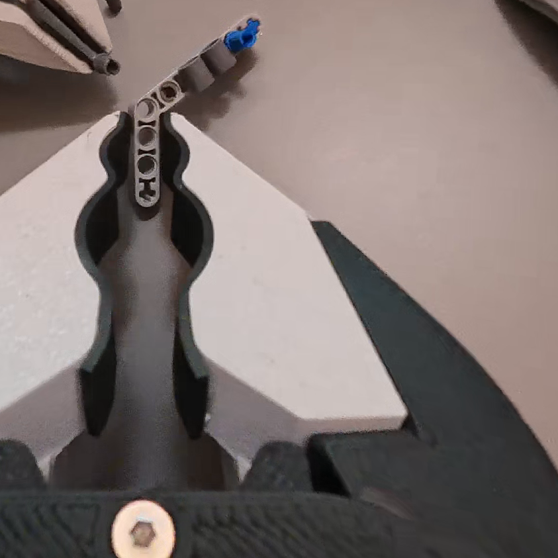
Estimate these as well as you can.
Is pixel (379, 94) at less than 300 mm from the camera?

Yes

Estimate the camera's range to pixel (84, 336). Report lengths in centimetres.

Approx. 7.2 cm

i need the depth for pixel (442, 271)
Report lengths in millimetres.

Approx. 152 mm

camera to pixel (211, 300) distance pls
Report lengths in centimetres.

Approx. 8.1 cm

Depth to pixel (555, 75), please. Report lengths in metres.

Approx. 0.159 m

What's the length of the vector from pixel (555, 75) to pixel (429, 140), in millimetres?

Approx. 37 mm

